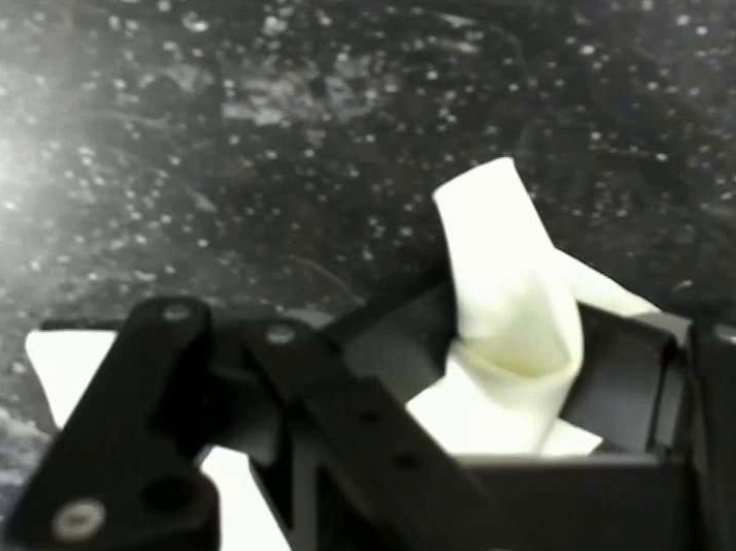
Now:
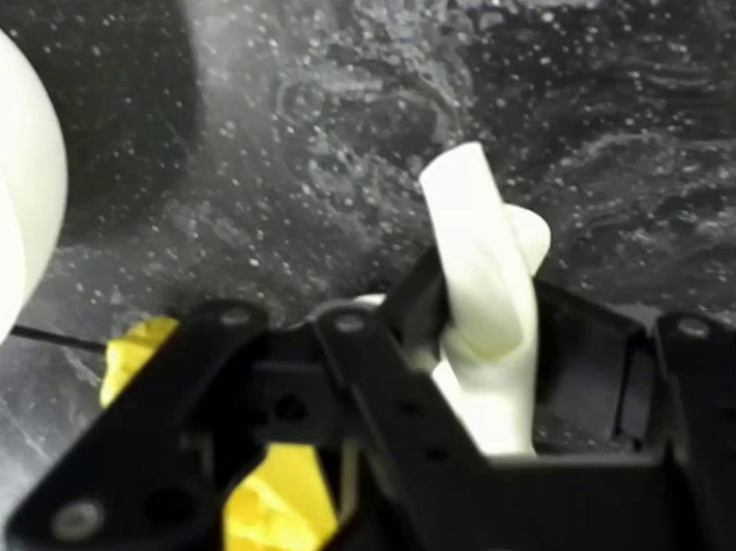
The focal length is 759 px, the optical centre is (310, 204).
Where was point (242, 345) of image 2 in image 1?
on the gripper
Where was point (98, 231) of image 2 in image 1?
out of view
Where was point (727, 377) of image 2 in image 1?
on the gripper
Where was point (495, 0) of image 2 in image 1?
out of view
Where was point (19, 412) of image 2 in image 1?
out of view
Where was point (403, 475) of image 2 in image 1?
on the gripper
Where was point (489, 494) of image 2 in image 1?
on the gripper
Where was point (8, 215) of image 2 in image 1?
out of view
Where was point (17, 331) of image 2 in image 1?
out of view
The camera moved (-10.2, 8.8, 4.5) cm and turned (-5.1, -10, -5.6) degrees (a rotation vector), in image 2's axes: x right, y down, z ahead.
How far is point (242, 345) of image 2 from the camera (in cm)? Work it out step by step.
In image 1: it moves with the camera, so can't triangulate
Depth ≈ 11.5 cm
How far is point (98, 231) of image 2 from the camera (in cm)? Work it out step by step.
In image 1: out of view, so can't triangulate
Depth ≈ 22.9 cm
